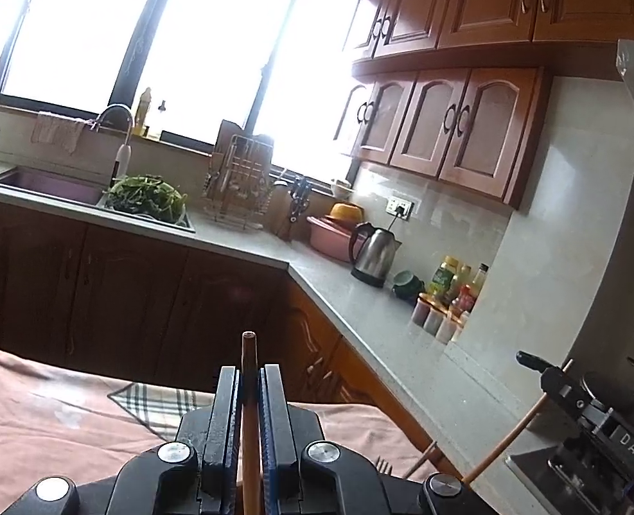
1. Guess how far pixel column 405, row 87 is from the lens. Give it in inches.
Roughly 58.6 inches.
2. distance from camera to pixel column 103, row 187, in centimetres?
147.8 centimetres, roughly.
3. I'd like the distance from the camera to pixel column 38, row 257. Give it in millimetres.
Maybe 1063 millimetres.
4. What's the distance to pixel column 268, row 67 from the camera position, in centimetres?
That's 189.6 centimetres.
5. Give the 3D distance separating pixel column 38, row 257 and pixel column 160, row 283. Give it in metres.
Roughly 0.436 metres in a straight line.
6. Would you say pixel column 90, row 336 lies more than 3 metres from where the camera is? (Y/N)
N
